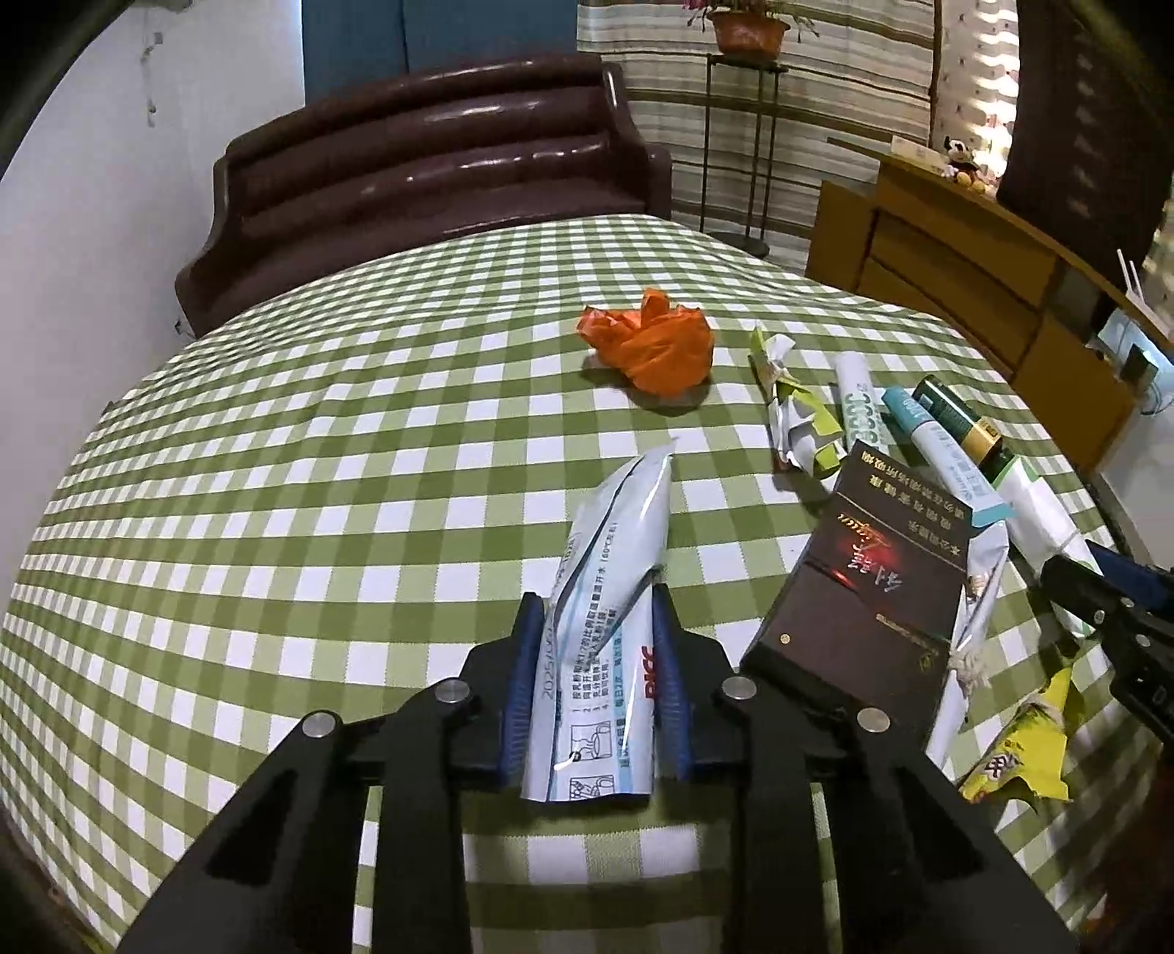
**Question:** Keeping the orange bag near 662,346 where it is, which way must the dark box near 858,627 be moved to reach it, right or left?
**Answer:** left

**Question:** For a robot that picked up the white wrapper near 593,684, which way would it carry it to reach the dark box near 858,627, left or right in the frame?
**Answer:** right

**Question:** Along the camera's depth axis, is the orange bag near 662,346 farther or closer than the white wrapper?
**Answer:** farther

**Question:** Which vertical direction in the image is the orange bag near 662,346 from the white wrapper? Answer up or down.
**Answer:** up

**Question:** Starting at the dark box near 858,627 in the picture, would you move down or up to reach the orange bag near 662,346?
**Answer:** up

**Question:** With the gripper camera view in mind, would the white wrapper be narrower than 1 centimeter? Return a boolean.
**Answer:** False

